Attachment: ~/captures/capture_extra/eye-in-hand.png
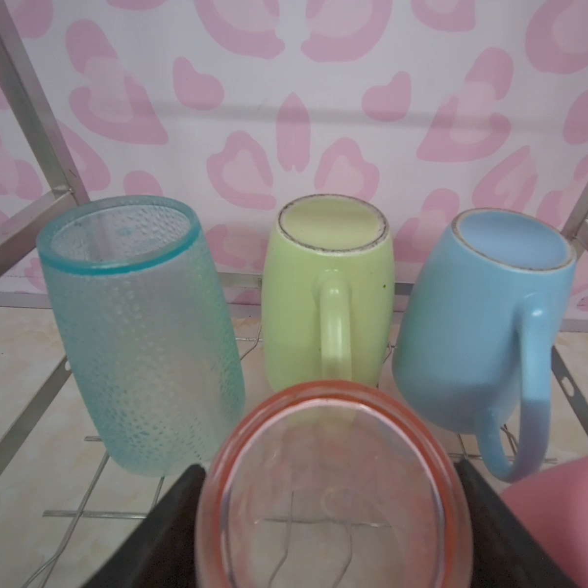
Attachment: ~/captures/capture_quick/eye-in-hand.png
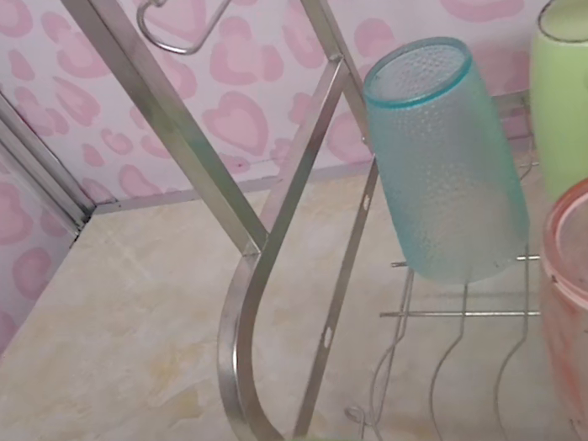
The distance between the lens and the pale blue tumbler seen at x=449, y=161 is 29 cm.
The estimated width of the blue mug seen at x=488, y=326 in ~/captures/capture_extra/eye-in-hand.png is 8 cm.
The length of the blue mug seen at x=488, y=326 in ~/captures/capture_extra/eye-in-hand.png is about 12 cm.
